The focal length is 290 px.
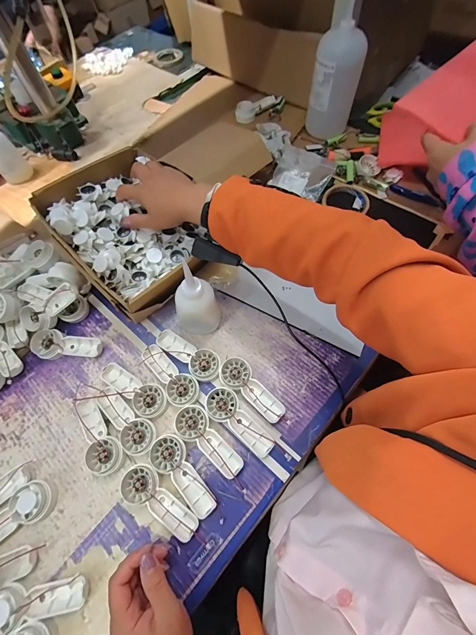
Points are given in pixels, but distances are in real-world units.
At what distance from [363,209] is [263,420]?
0.45 m

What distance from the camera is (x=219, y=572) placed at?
0.35 m

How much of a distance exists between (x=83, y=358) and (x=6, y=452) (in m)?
0.16

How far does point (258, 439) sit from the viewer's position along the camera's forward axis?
40.1cm

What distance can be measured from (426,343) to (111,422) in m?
0.40

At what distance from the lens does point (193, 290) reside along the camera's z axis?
38.4 centimetres

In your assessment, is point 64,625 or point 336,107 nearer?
point 64,625

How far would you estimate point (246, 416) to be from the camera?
0.41 meters

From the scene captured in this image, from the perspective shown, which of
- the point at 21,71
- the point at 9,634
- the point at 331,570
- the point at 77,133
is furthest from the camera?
the point at 77,133

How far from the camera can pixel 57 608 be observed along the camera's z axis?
12.92 inches

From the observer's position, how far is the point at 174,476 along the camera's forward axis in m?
0.38

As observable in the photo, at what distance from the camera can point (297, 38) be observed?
62.0 cm

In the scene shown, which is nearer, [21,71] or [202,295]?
[202,295]

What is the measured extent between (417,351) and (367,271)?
81 millimetres

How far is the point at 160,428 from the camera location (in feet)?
1.38

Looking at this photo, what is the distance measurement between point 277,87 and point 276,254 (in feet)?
2.06

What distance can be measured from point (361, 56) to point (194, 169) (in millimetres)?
382

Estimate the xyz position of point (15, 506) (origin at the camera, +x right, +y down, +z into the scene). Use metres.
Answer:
(-0.278, 0.236, 0.363)

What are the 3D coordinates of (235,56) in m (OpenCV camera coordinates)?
(-0.007, -0.655, 0.731)

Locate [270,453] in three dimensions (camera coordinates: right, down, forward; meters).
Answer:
(0.044, 0.186, 0.396)

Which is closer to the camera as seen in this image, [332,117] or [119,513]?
[119,513]

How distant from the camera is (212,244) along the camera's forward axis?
39.5 cm

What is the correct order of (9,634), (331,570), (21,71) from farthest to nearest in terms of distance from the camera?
(21,71) → (9,634) → (331,570)
